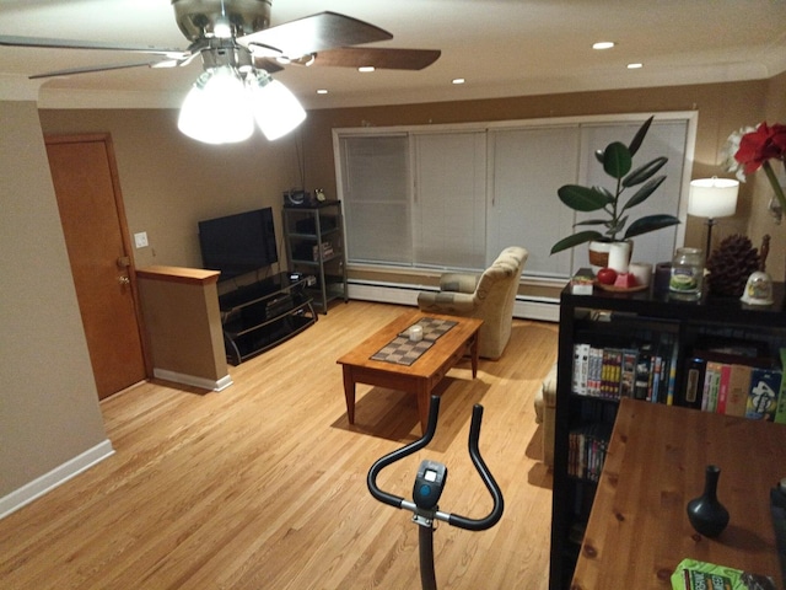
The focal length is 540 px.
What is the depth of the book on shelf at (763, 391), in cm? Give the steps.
Opposite edges: (767, 369), (760, 419)
Real size ~ 16.9 cm
Size in the image = sqrt((767 - 760)**2 + (419 - 369)**2) = 50 px
Distance = focal length * real size / size in the image = 540 * 16.9 / 50 = 182.5 cm
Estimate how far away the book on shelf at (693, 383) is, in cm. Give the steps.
Opposite edges: (697, 357), (690, 407)
Real size ~ 18.0 cm
Size in the image = sqrt((697 - 690)**2 + (407 - 357)**2) = 50 px
Distance = focal length * real size / size in the image = 540 * 18.0 / 50 = 194.4 cm
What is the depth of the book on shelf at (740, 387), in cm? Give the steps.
Opposite edges: (741, 365), (735, 416)
Real size ~ 17.5 cm
Size in the image = sqrt((741 - 735)**2 + (416 - 365)**2) = 51 px
Distance = focal length * real size / size in the image = 540 * 17.5 / 51 = 185.3 cm
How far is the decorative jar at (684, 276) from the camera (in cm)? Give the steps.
Opposite edges: (690, 247), (684, 299)
Real size ~ 17.8 cm
Size in the image = sqrt((690 - 684)**2 + (299 - 247)**2) = 52 px
Distance = focal length * real size / size in the image = 540 * 17.8 / 52 = 184.8 cm
